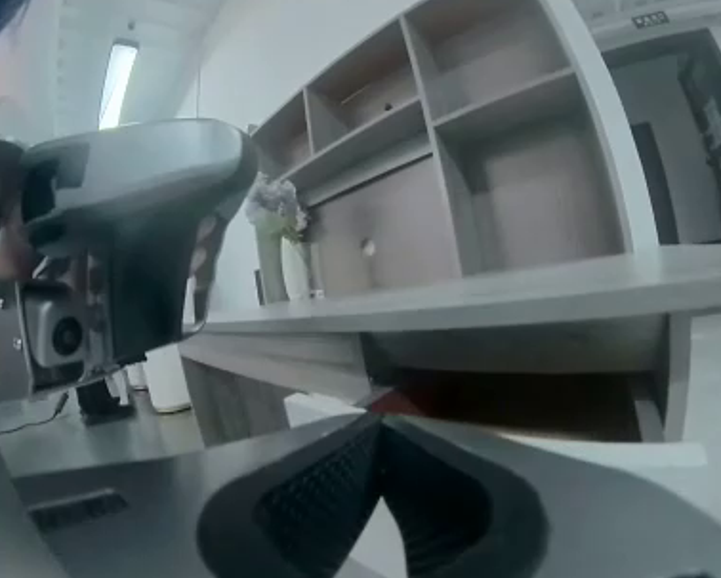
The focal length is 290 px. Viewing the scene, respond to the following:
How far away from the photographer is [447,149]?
0.476 m

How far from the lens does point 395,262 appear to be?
705 mm

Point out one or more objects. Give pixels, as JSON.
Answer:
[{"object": "drawer", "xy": [556, 405]}]

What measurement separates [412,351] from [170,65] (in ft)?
10.257

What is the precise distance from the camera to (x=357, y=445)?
96mm

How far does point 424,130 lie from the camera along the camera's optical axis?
56.7 cm

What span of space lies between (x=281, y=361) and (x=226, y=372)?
1.699 ft

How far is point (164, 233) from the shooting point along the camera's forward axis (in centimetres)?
10.4

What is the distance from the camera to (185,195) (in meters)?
0.096

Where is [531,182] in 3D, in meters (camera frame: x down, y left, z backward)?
(-0.199, -0.313, -0.455)

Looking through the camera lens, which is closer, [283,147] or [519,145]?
[519,145]

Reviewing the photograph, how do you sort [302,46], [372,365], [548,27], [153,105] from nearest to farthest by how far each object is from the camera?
[372,365] < [548,27] < [302,46] < [153,105]

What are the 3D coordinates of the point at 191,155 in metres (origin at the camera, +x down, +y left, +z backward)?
(-0.046, 0.061, -0.091)

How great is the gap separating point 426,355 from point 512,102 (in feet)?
1.378

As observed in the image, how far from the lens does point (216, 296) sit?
1.670 m

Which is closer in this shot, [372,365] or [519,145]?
[372,365]

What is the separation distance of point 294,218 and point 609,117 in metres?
0.693

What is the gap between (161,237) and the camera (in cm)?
10.4
